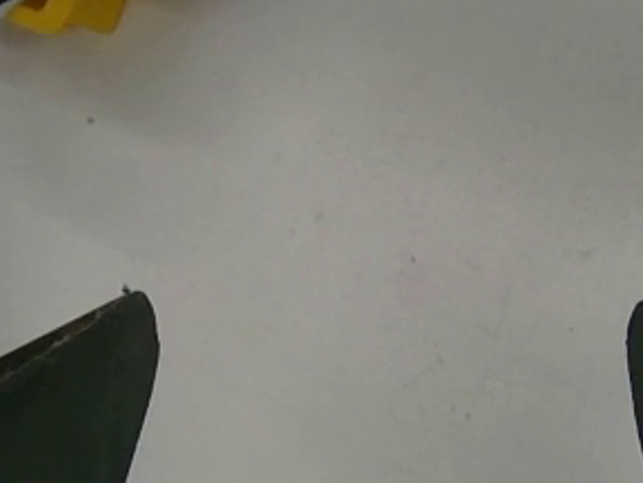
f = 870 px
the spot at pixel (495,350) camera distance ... 45.4 cm.
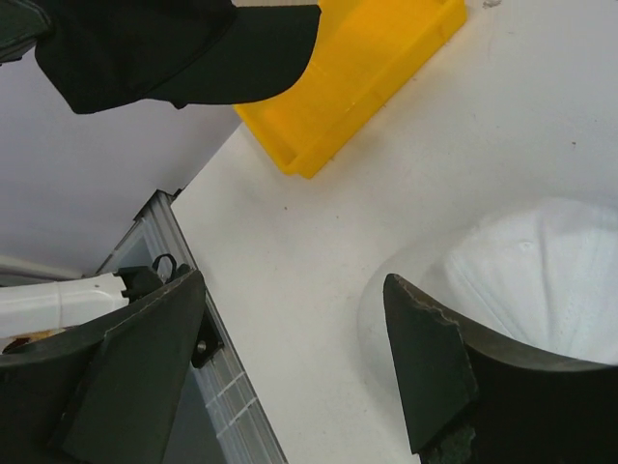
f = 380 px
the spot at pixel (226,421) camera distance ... 58.3 cm.
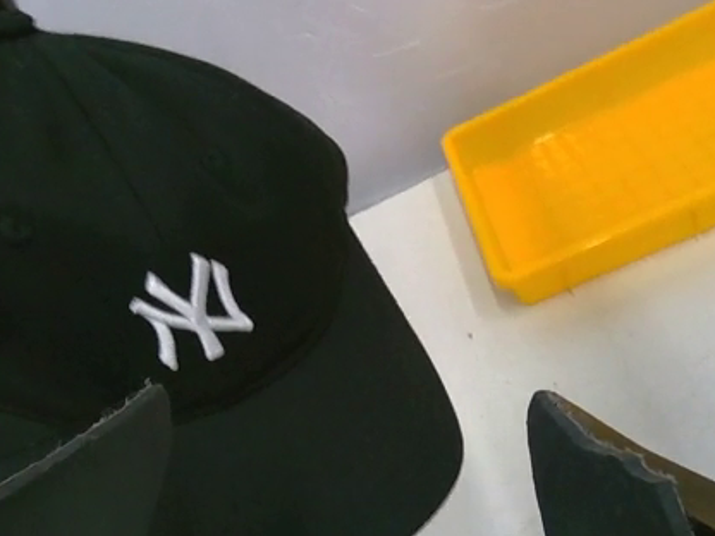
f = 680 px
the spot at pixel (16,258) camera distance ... 20.1 cm.
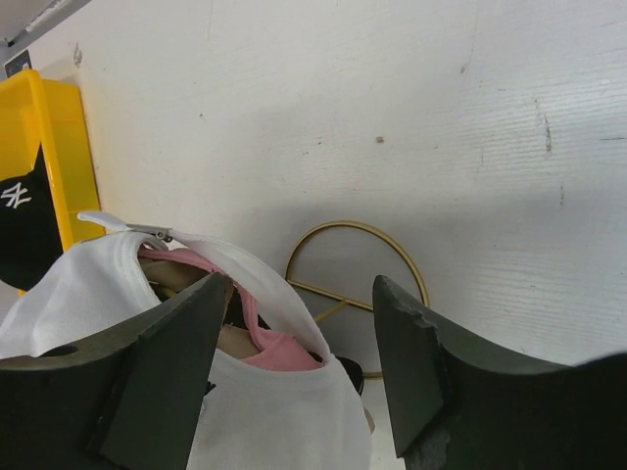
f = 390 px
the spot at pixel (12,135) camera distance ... 65.3 cm.
